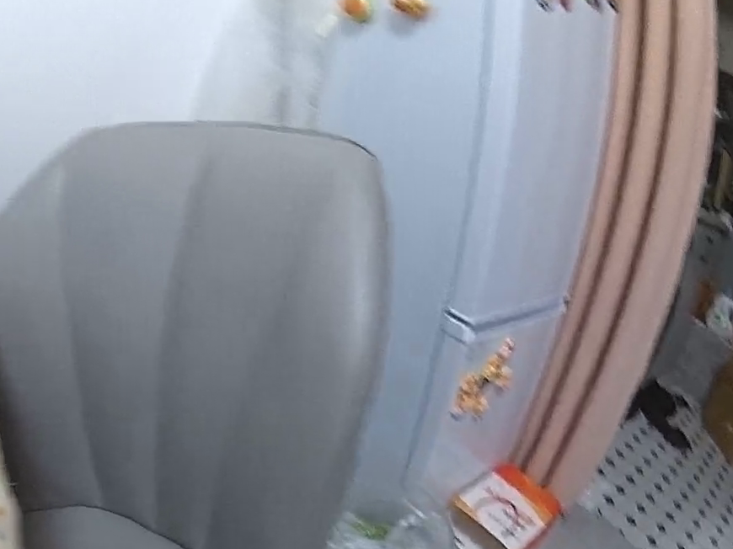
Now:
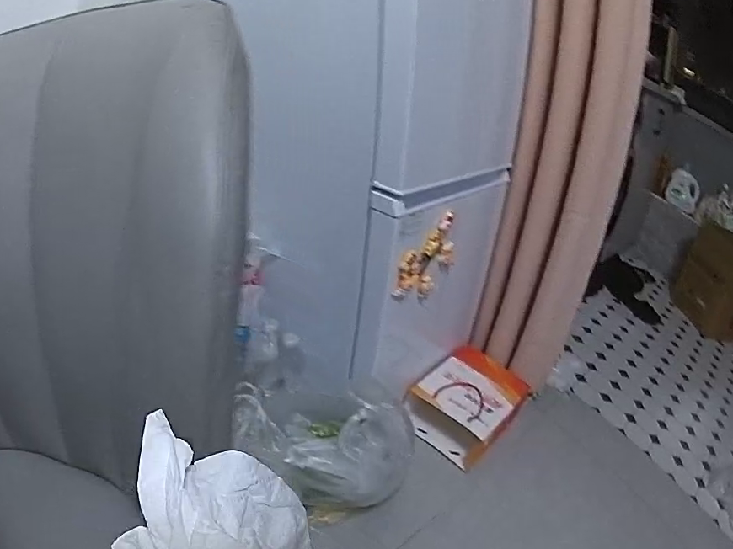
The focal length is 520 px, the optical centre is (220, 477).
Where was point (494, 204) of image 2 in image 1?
[549, 331]
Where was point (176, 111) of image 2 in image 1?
[332, 251]
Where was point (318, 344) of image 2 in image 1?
[375, 449]
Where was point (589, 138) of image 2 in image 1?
[642, 274]
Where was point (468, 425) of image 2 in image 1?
[501, 539]
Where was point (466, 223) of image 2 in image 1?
[524, 350]
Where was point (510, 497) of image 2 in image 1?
out of view
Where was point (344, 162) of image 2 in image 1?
[424, 284]
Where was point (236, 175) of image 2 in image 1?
[377, 319]
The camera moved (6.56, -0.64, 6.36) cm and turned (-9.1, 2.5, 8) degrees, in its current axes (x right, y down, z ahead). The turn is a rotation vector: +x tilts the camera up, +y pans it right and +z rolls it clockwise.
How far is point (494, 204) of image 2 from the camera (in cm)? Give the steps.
In image 1: (549, 331)
Lens distortion: too large to triangulate
Depth by eye ≈ 86.5 cm
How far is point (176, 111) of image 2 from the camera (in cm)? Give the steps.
In image 1: (332, 251)
Lens distortion: too large to triangulate
Depth by eye ≈ 25.4 cm
